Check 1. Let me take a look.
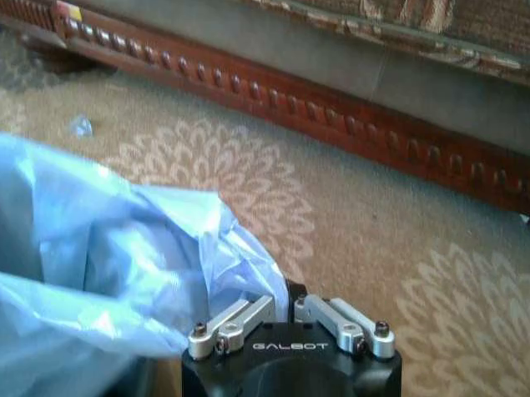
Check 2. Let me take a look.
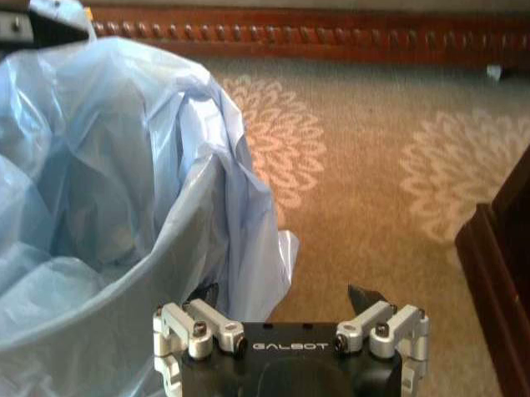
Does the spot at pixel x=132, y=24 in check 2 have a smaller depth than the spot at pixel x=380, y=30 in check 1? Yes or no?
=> No.
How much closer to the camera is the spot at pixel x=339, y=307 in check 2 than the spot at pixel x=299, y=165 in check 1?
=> 22.4 centimetres.
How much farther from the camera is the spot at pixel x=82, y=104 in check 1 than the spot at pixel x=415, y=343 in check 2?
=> 51.6 centimetres.
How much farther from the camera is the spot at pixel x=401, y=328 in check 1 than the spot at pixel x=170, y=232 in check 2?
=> 28.1 centimetres.
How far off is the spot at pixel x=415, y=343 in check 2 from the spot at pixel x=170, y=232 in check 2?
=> 14.5 centimetres.
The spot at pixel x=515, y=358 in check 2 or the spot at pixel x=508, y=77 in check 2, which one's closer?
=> The spot at pixel x=515, y=358 in check 2.
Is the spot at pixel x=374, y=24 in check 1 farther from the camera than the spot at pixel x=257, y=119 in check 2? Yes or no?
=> No.
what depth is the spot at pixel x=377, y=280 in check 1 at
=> 48.7 centimetres.
